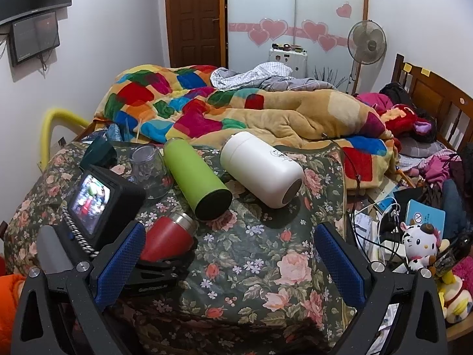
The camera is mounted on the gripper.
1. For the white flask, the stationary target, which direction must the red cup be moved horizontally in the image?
Right
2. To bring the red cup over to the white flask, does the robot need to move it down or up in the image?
Up
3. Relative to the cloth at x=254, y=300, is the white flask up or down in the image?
Up
